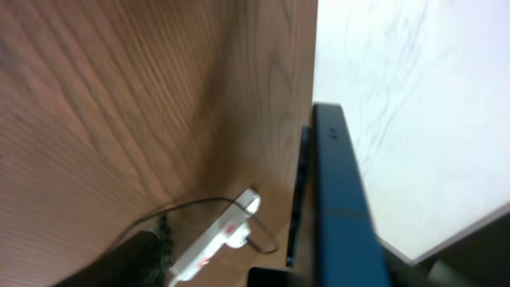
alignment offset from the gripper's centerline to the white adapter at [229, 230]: left by 5 centimetres / down by 28 centimetres
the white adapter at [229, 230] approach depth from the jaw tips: 28 centimetres
